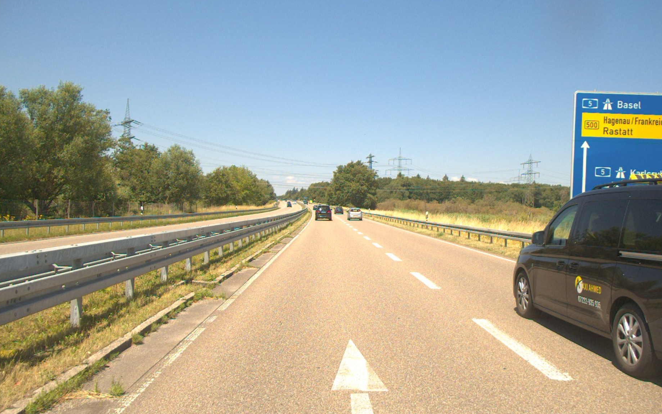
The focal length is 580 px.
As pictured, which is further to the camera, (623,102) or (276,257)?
(623,102)

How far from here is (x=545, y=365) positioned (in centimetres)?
570

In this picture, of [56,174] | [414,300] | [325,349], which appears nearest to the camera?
[325,349]

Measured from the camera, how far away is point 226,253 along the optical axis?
56.8 feet

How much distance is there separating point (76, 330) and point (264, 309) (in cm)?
273

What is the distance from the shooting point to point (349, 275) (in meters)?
12.9

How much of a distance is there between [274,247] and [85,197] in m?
46.6

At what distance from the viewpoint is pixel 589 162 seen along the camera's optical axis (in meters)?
16.9

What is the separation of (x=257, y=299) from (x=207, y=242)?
4.57 m

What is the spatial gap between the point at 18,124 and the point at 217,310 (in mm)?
37628

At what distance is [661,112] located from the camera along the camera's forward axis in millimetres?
18209

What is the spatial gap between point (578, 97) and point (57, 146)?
1781 inches

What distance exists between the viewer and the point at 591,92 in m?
18.4

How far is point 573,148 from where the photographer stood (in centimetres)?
1847

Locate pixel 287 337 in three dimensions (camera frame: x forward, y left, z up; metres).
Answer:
(6.77, 0.50, -1.45)

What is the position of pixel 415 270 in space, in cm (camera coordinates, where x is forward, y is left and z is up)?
(1421, -208, -148)

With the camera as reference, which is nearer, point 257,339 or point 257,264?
point 257,339

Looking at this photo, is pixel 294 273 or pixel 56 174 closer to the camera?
pixel 294 273

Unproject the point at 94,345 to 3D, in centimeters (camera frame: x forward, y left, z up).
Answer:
(596, 241, -134)

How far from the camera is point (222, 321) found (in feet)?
25.0

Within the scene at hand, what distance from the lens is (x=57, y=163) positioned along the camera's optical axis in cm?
4953

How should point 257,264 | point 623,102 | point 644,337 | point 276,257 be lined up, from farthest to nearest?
point 623,102, point 276,257, point 257,264, point 644,337

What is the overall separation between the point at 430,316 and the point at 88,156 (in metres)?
52.1
